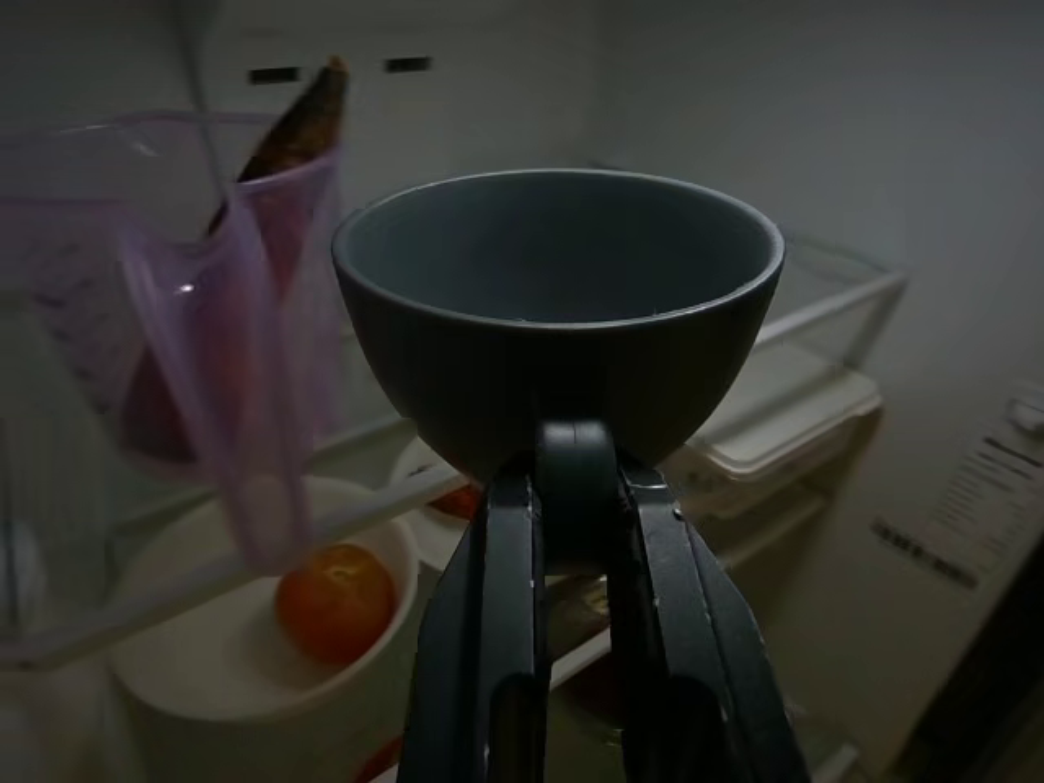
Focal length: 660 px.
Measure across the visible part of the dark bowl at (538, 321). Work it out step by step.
Real span ≈ 8.2 cm
Opposite edges: (360, 339), (770, 299)
Apparent span = √((770 − 360)² + (339 − 299)²) = 412 px
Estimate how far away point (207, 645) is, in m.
0.334
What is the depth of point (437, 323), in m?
0.113
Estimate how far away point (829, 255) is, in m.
0.447
